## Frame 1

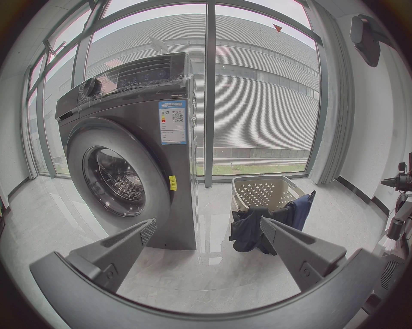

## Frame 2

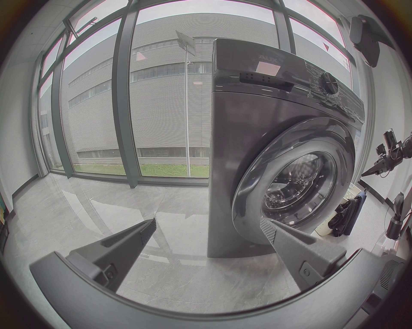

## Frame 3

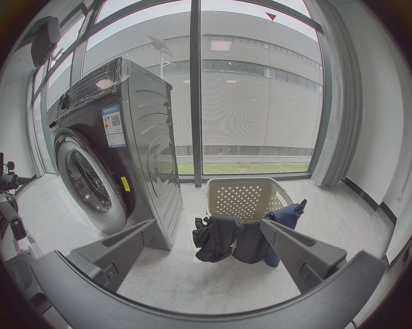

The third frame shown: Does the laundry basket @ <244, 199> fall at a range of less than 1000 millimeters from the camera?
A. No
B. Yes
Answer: B
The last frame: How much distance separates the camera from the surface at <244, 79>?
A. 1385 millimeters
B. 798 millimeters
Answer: B
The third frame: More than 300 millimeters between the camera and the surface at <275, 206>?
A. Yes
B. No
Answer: A
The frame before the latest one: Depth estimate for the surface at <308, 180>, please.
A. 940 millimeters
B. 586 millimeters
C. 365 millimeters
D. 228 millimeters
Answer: C
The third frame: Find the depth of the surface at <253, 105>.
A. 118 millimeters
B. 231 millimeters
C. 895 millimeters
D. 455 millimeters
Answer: C
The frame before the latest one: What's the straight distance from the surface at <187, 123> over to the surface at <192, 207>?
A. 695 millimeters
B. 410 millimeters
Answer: A
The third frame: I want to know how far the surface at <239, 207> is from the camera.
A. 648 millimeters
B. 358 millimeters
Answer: A
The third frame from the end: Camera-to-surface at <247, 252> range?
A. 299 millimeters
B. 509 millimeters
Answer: B
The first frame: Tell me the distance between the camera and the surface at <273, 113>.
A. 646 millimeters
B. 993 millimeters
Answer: B
